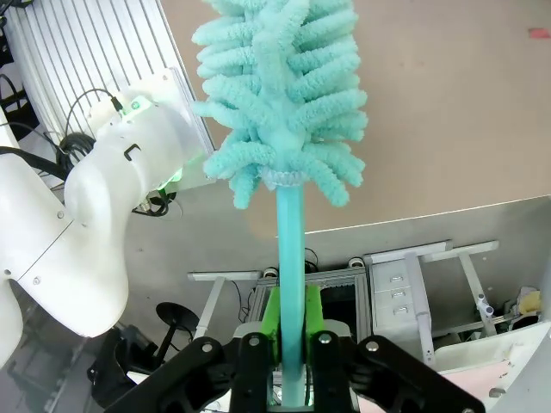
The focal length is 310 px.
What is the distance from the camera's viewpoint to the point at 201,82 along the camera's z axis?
366 mm

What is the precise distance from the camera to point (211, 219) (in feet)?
5.30

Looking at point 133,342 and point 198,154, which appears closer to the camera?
point 198,154

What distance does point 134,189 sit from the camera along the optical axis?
41.4 cm

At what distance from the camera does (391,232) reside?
1475 millimetres

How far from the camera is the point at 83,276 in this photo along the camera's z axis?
297mm

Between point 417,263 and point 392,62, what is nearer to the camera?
point 392,62

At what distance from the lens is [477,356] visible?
1015 mm

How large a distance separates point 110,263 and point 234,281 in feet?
5.13

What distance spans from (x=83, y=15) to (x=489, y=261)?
2034mm

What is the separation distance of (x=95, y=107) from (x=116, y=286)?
40.4 centimetres

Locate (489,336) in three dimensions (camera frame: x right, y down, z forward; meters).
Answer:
(0.863, 0.490, 0.965)

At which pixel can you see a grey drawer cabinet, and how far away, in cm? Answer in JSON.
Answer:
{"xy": [391, 288], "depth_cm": 144.4}

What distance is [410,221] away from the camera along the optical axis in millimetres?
1418

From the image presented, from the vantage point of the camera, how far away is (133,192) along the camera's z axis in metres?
0.41

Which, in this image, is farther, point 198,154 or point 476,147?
point 198,154

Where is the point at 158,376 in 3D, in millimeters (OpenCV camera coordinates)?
(-36, 51, 84)

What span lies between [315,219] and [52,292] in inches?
14.48
